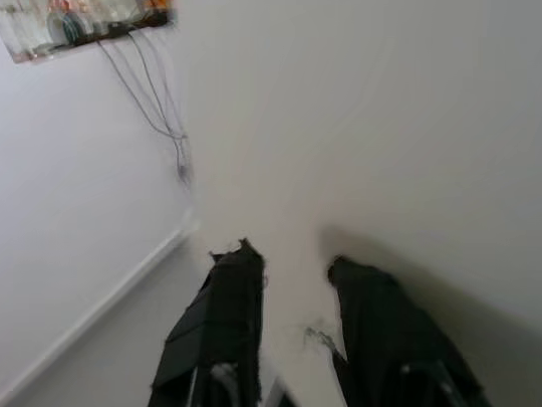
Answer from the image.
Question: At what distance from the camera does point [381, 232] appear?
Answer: 9.5 cm

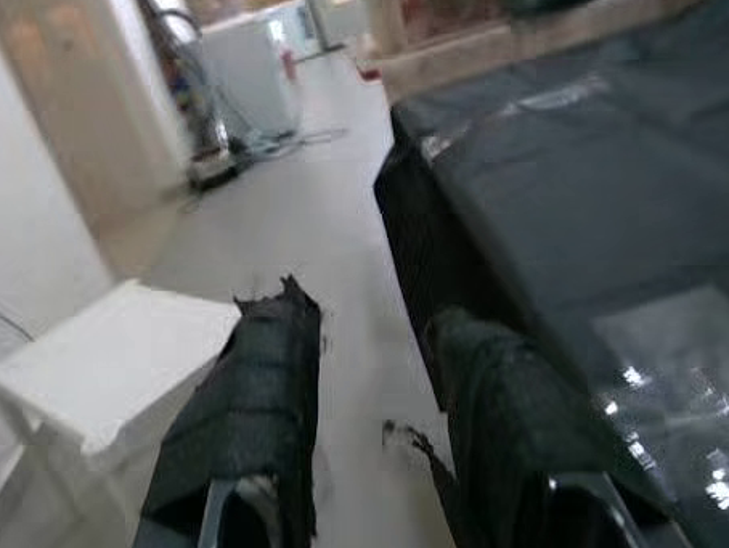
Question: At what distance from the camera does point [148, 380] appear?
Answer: 102.7 cm

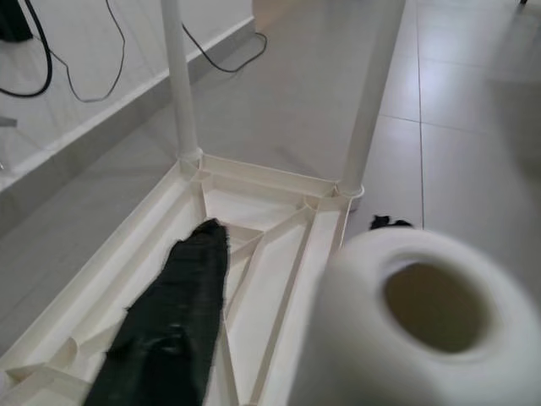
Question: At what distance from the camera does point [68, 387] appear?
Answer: 39.5 cm

